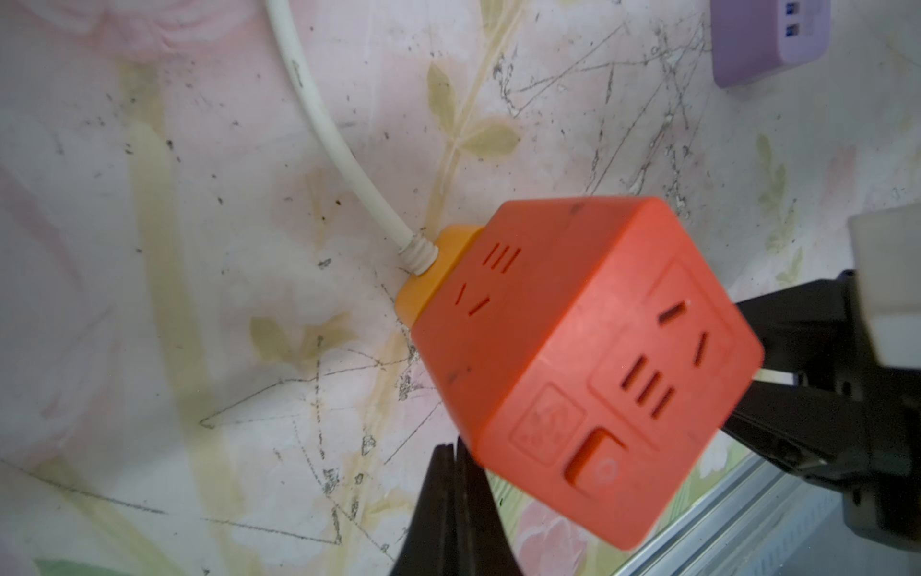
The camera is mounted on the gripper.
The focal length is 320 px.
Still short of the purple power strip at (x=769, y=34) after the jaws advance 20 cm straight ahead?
No.
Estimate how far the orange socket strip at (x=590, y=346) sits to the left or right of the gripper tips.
Right: 27 mm.
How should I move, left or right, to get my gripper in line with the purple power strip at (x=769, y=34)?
Right.
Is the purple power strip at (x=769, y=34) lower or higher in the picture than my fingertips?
Higher.
